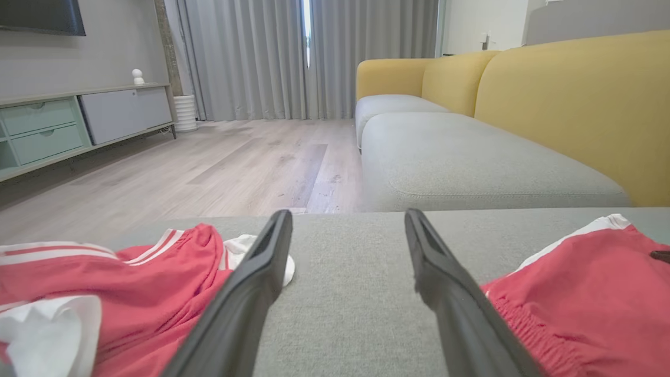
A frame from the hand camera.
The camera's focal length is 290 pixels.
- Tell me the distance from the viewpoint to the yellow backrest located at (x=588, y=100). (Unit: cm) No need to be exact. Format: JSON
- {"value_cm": 77}
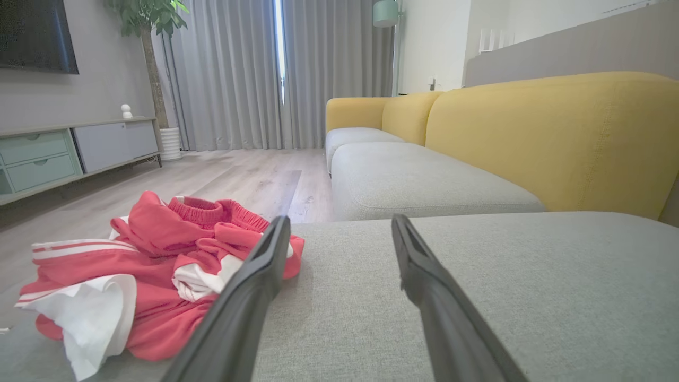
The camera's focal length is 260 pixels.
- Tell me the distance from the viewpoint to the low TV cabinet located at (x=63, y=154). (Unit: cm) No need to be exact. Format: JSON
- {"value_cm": 160}
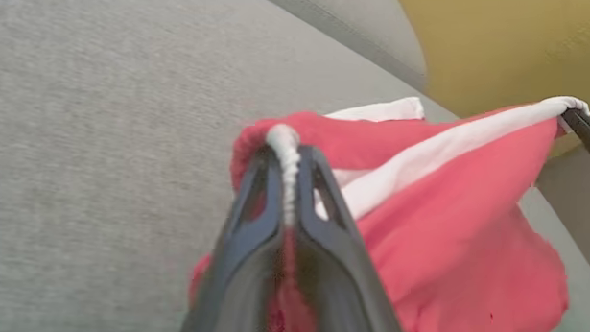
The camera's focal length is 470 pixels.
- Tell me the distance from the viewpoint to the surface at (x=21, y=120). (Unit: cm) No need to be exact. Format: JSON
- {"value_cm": 15}
